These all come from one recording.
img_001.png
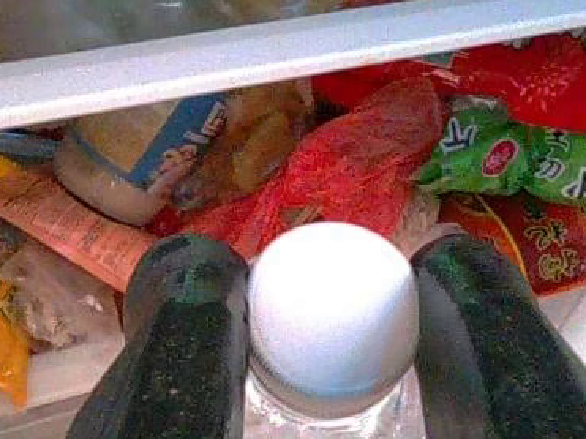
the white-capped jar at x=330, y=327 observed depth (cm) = 9
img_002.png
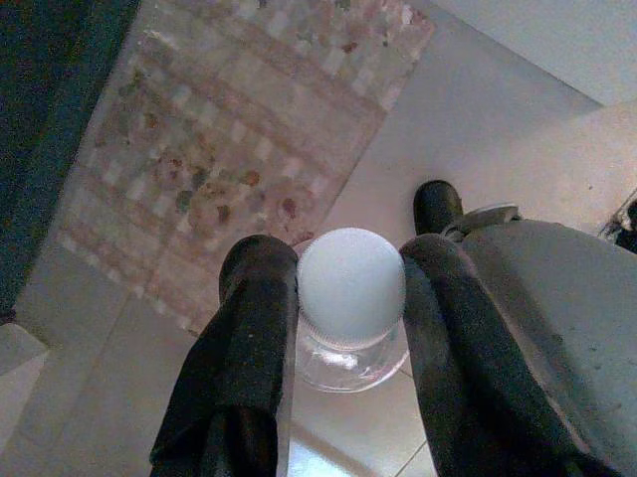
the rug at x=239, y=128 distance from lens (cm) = 64
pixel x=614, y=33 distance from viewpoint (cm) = 41
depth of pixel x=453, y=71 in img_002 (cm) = 58
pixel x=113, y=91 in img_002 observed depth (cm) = 66
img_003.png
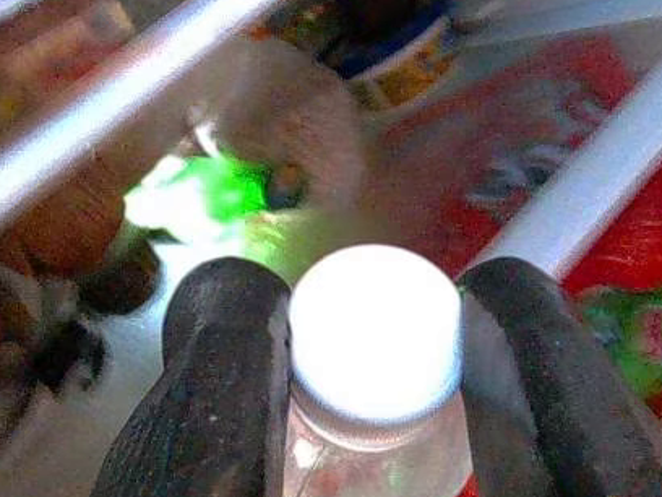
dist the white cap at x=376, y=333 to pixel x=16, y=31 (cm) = 11
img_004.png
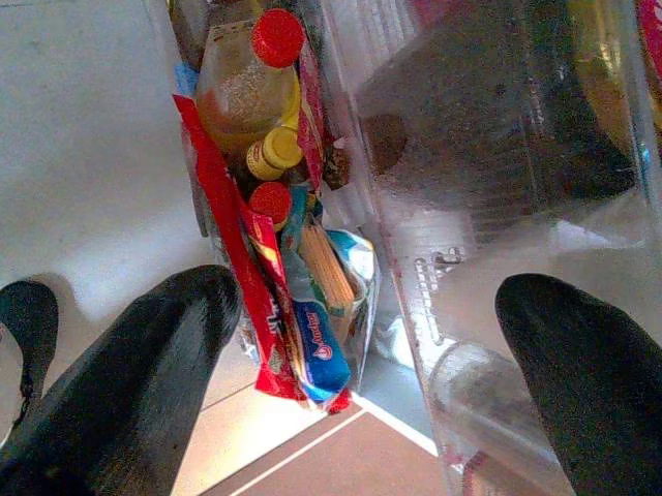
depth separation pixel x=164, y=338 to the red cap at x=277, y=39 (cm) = 11
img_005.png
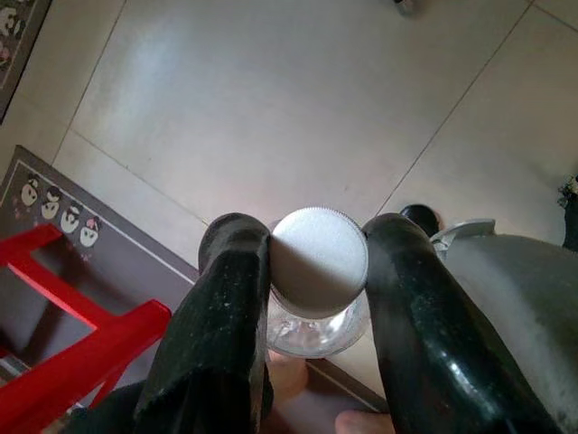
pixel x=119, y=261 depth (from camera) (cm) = 74
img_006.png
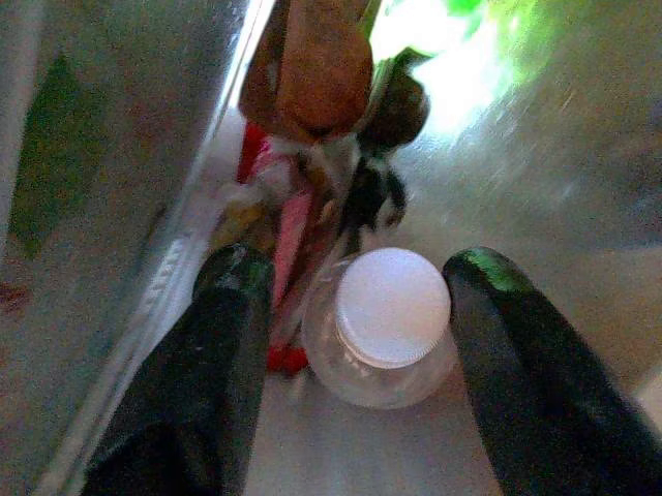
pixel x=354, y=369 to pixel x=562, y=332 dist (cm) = 5
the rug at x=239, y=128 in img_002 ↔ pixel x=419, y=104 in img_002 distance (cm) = 28
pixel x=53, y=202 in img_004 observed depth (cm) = 56
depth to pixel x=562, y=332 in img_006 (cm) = 7
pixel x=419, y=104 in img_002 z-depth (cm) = 59
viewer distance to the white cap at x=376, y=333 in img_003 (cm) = 10
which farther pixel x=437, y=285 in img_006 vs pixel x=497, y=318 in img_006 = pixel x=437, y=285 in img_006
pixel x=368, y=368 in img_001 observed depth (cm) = 9
